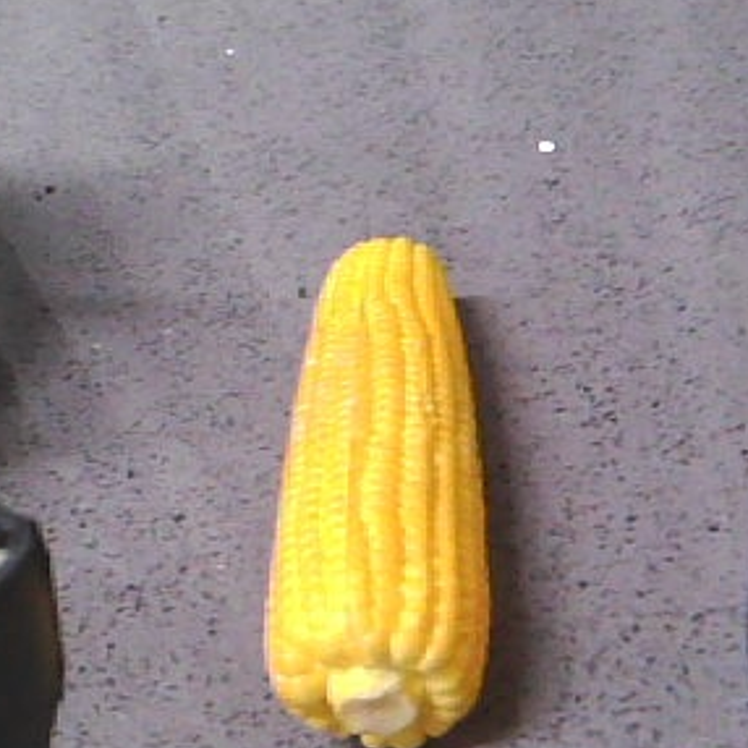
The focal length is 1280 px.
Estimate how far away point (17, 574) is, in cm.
10.5
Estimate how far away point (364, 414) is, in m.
0.318
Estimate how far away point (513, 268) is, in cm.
42.6
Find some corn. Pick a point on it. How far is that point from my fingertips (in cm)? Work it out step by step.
Where the fingertips would meet: at (402, 597), depth: about 11.7 cm
Corn: at (375, 623), depth: about 27.2 cm
Ahead = object depth - fingertip depth = 27.2 - 11.7 = 15.5 cm
Right of the fingertips: about -0.5 cm
Down from the fingertips: about 4.7 cm
Total distance = sqrt(ahead^2 + right^2 + down^2) = sqrt(15.5^2 + (-0.5)^2 + 4.7^2) = 16.2 cm
